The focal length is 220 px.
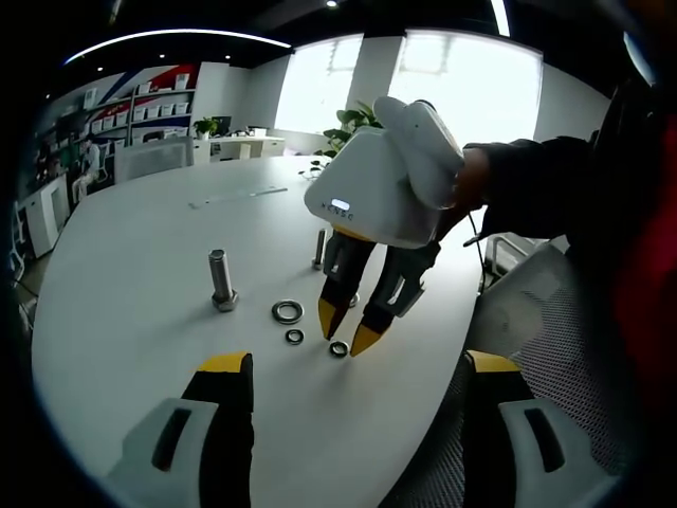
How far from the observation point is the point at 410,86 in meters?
2.328

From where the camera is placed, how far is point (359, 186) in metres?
0.097

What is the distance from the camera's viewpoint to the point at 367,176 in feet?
0.311

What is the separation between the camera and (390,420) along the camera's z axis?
0.155 meters

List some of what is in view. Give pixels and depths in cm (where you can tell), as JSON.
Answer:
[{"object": "large upright bolt", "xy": [219, 277], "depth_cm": 20.1}, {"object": "small upright bolt", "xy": [318, 249]}]

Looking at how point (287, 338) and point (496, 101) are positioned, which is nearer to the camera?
point (287, 338)

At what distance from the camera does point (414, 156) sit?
82 millimetres

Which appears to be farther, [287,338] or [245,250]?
[245,250]

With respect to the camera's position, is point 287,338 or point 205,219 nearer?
point 287,338

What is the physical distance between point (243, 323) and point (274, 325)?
34 mm

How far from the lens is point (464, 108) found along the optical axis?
6.863ft

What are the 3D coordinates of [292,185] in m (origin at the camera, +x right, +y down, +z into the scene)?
(-0.186, -0.236, 0.680)

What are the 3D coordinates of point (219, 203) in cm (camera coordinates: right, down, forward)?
(-31.9, -13.5, 46.8)

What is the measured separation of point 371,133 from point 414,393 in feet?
0.707

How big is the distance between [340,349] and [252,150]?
3368mm

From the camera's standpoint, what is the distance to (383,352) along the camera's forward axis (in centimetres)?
22.0

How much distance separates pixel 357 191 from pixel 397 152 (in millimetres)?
25

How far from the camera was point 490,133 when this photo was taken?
2.029m
